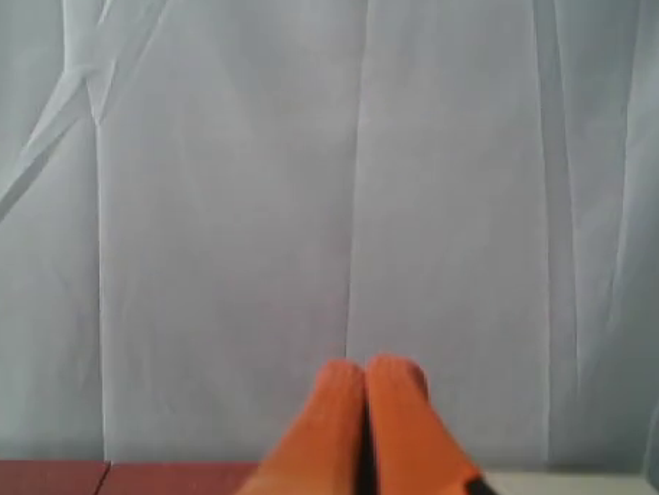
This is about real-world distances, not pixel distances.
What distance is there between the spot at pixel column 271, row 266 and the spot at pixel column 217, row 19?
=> About 0.237 metres
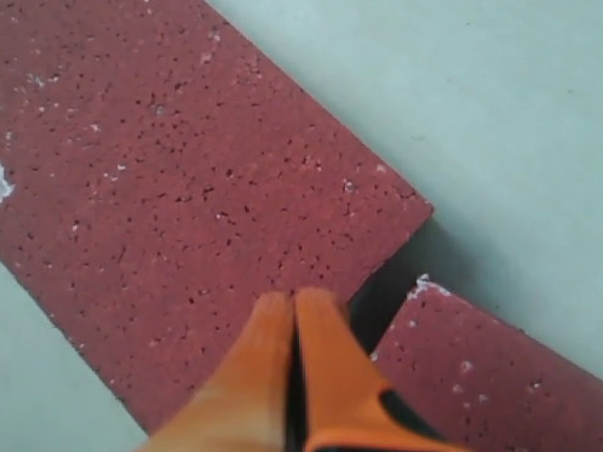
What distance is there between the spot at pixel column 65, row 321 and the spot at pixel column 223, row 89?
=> About 0.097 metres
